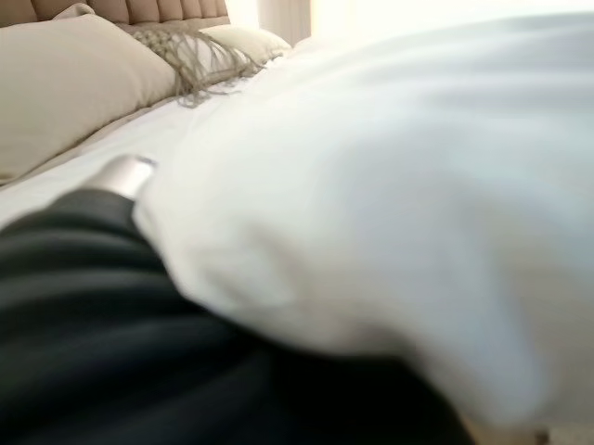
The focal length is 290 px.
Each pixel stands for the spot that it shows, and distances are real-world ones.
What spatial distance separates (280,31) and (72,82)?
2.43m

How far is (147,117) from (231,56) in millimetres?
526

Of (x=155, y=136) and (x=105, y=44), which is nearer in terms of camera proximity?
(x=155, y=136)

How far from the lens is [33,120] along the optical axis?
517 mm

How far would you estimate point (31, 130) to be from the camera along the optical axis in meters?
0.51

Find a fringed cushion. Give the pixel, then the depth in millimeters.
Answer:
(200, 57), 927 millimeters

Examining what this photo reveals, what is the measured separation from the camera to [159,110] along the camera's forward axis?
0.72m

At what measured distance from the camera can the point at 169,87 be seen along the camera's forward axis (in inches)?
32.81

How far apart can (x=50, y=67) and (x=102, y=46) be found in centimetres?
19.0

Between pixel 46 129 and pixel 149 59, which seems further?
pixel 149 59

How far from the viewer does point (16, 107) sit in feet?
1.68

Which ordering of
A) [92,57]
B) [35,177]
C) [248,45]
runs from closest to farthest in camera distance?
[35,177]
[92,57]
[248,45]

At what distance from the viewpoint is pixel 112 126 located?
631 millimetres

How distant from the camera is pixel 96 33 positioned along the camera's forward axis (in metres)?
0.78

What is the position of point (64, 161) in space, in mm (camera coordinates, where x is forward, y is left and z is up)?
(499, 355, 69)

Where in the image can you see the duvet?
(371, 184)

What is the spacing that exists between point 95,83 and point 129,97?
0.237ft

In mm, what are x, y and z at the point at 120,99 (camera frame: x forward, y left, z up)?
(683, 360, 237)

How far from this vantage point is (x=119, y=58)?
75.3 cm

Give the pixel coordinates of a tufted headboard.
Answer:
(140,10)
